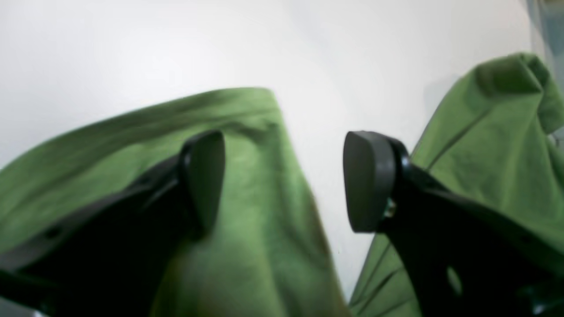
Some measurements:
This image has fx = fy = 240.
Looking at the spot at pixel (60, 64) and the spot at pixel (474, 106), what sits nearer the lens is the spot at pixel (60, 64).
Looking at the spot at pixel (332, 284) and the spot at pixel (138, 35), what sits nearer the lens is the spot at pixel (138, 35).
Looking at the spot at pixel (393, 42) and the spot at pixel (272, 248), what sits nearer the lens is the spot at pixel (272, 248).
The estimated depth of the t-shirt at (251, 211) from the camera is 5.6 inches.
